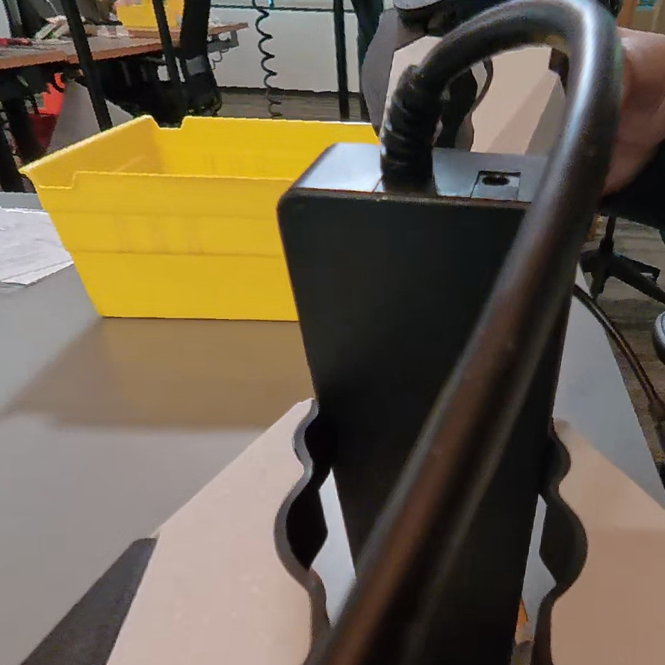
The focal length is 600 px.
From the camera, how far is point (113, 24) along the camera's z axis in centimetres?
434.9

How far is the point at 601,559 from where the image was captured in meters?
0.08

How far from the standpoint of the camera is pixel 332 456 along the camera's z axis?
12.9 cm

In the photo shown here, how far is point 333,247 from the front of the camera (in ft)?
0.33

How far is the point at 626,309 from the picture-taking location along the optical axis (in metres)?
2.21

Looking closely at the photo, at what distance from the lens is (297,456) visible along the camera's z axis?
0.11 m

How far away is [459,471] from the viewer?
0.05 metres

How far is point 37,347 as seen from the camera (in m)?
0.46

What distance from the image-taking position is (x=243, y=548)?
0.09m
